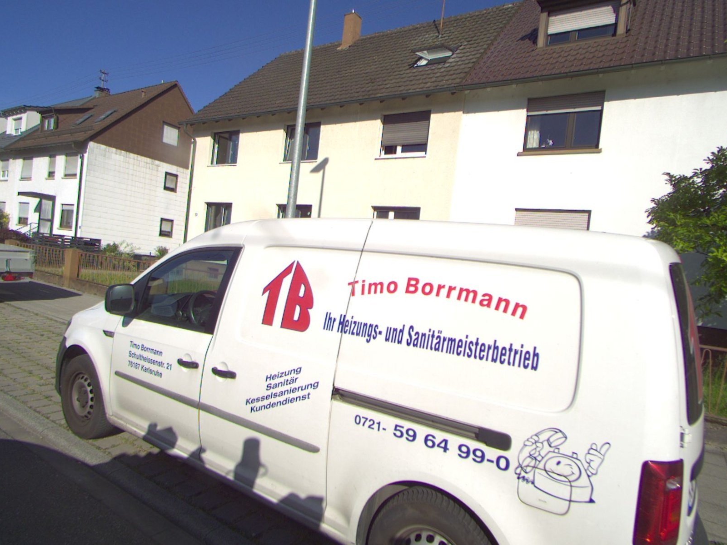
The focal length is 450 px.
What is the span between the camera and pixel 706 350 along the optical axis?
163 cm

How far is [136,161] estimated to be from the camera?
84.4 ft

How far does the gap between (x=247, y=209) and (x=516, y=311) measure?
52.0ft

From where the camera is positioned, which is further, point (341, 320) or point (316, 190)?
point (316, 190)

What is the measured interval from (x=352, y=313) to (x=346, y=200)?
12322 mm

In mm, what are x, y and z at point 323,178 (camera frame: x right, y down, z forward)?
(-1290, -2963, 14786)

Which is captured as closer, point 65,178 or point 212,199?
point 212,199

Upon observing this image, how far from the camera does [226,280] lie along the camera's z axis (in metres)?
2.63

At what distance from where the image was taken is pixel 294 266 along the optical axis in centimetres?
244

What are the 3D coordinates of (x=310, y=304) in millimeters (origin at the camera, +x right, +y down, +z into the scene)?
(-274, 162, 2315)

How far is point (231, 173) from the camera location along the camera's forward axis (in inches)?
681

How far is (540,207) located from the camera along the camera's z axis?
11.0 metres

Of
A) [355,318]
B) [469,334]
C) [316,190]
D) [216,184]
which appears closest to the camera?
[469,334]

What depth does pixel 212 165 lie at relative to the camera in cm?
1828

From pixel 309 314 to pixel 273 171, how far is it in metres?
14.6

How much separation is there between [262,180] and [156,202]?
1365 cm

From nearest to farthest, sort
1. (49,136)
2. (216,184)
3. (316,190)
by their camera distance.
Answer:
(316,190) → (216,184) → (49,136)

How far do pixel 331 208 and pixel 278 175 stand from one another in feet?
8.82

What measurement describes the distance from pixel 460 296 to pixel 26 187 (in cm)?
3335

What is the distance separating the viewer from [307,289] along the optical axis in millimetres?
2358

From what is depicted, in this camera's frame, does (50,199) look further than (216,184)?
Yes

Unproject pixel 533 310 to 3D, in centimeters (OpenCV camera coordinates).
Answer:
(68, 15, 178)

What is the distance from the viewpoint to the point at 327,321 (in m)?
2.23
